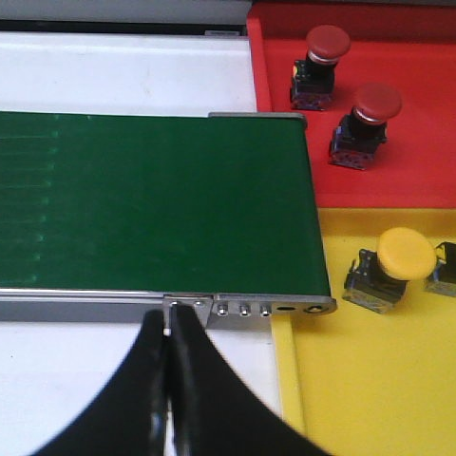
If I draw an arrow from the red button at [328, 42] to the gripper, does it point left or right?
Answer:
Left
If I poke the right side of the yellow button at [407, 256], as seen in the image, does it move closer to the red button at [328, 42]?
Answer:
Yes
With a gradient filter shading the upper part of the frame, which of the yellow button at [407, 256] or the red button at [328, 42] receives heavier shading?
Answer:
The red button
